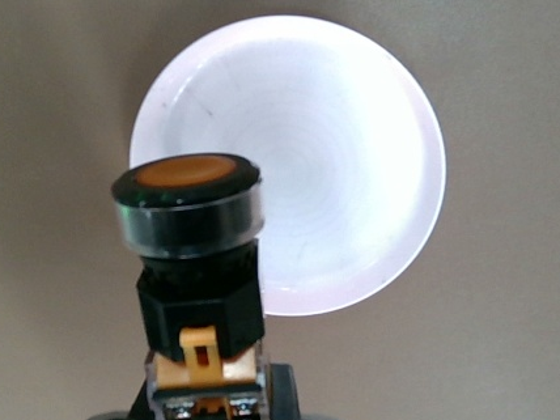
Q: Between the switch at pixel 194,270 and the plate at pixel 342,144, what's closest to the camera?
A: The switch, it seems.
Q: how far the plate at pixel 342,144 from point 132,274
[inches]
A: Best guess: 6.8 inches.
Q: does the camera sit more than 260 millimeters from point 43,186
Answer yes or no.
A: yes
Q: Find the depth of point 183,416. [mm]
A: 129 millimeters.
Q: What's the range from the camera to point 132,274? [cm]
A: It's 35.3 centimeters away.
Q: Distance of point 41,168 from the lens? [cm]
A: That's 32.8 centimeters.
